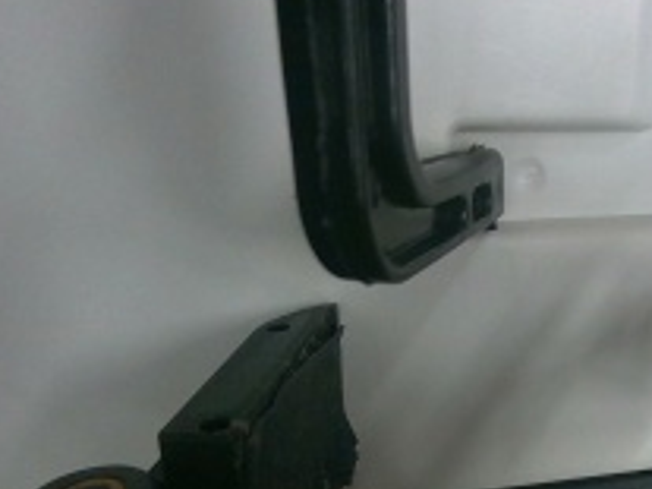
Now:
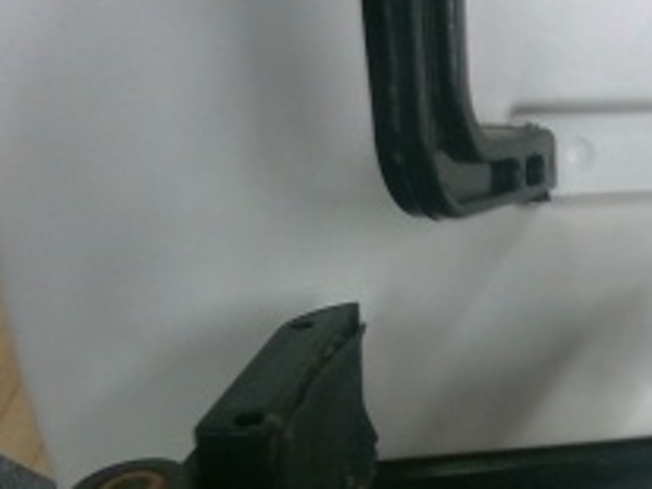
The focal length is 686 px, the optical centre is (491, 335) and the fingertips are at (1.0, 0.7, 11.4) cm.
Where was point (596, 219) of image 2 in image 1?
[548, 248]
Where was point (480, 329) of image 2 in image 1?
[419, 370]
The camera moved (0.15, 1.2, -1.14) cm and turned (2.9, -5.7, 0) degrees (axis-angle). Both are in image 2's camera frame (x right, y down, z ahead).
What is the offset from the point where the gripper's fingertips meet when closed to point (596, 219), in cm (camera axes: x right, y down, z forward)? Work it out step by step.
Same point in image 1: (548, 248)
Lens distortion: small
With the camera's turn undone = (548, 248) rotated by (-2.9, 5.7, 0) degrees = (617, 282)
Shift in y = 282 − 219 = 63 px
Pixels from centre = 282 − 335 = -53 px
Depth = (focal length × move down − pixels from centre × move ahead) / shift = (686 × 1.2 − (-53) × (-1.14)) / 63 = (823.2 − 60.42) / 63 = 762.78 / 63 = 12.1 cm
Right of the camera = (x − centre x) × depth / focal length = (596 − 491) × 12.1 / 686 = 1.9 cm
Down from the camera = (y − centre y) × depth / focal length = (219 − 335) × 12.1 / 686 = -2.0 cm
From the fingertips = (right, down, depth) − fingertips = (1.9, -2.0, 12.1) − (1.0, 0.7, 11.4) = (0.9, -2.7, 0.7) cm
Would closing now pinch that exact spot? no
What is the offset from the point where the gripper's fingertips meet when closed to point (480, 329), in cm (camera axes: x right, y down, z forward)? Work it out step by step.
Same point in image 1: (419, 370)
Lens distortion: small
With the camera's turn undone = (419, 370) rotated by (-2.9, 5.7, 0) degrees = (487, 405)
Shift in y = 405 − 329 = 76 px
Pixels from centre = 405 − 335 = 70 px
Depth = (focal length × move down − pixels from centre × move ahead) / shift = (686 × 1.2 − 70 × (-1.14)) / 76 = (823.2 − (-79.8)) / 76 = 903 / 76 = 11.9 cm
Right of the camera = (x − centre x) × depth / focal length = (480 − 491) × 11.9 / 686 = -0.2 cm
Down from the camera = (y − centre y) × depth / focal length = (329 − 335) × 11.9 / 686 = -0.1 cm
From the fingertips = (right, down, depth) − fingertips = (-0.2, -0.1, 11.9) − (1.0, 0.7, 11.4) = (-1.2, -0.8, 0.5) cm
Would closing now pinch that exact spot? maybe
